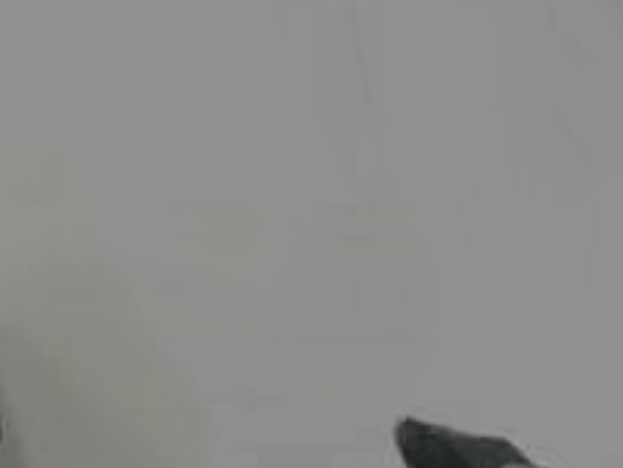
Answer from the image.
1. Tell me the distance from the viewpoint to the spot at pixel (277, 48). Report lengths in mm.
690 mm
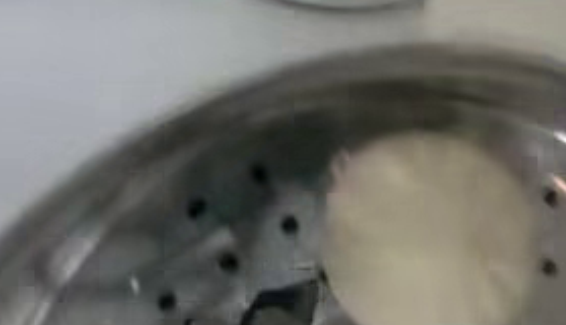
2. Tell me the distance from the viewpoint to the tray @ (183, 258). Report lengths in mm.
254 mm
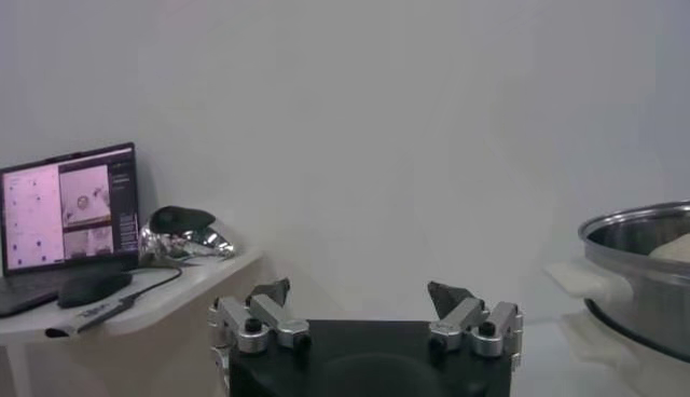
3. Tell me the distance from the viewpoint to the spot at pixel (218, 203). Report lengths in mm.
756 mm
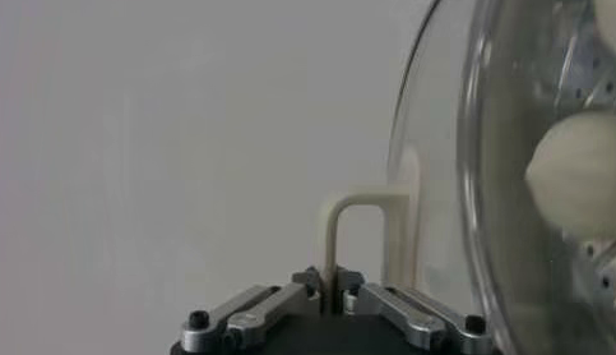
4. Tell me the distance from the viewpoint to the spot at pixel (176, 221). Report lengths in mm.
532 mm
